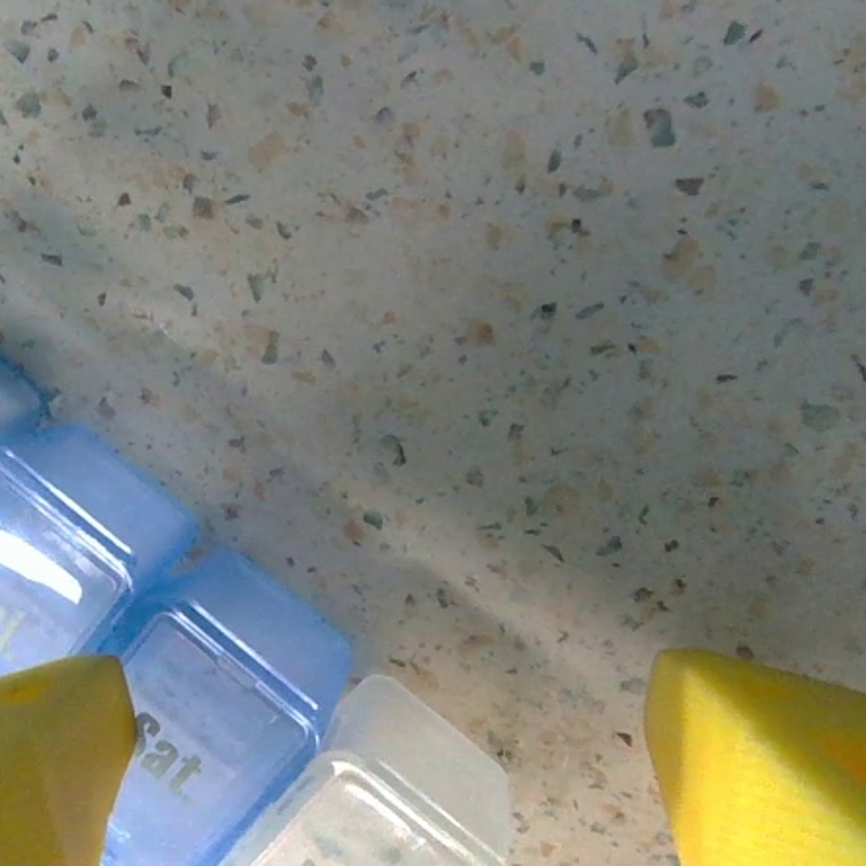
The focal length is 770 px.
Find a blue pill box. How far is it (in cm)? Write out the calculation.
Position in the image: (238, 671)
Edge pixels: (104, 646), (276, 796)
Size in pixels = √((276 − 104)² + (796 − 646)²) = 228 px
Real size ≈ 2.8 cm
Depth = focal length × real size ÷ size in pixels = 770 × 2.8 ÷ 228 = 9.5 cm
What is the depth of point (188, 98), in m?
0.101
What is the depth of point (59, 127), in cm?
10.5
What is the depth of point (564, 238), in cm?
9.5
